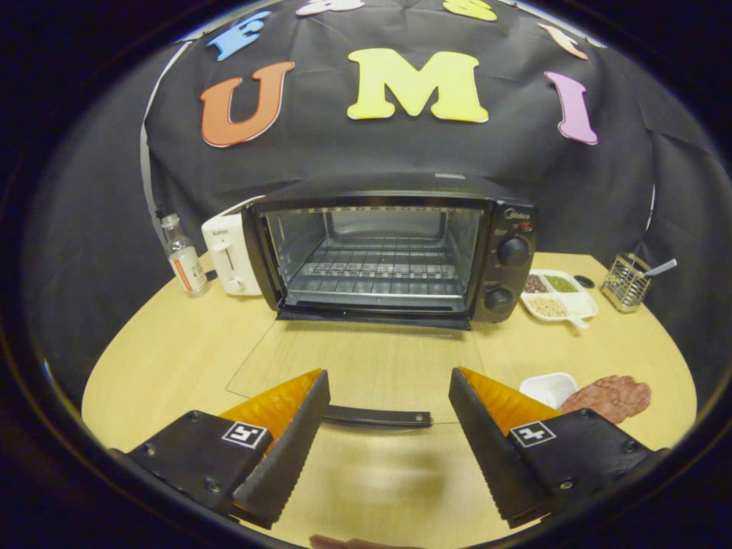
What is the depth value of the door handle at (376,416)?
[A] 17.6 centimetres [B] 8.3 centimetres
[A] 17.6 centimetres
Depth check: which is nearer the camera, the white toaster at (226,255) or the toaster oven at (389,255)?
[A] the toaster oven [B] the white toaster
[B] the white toaster
Determine whether pixel (433,217) is positioned at a distance of less than 80 centimetres from the camera.
[A] No [B] Yes
[B] Yes
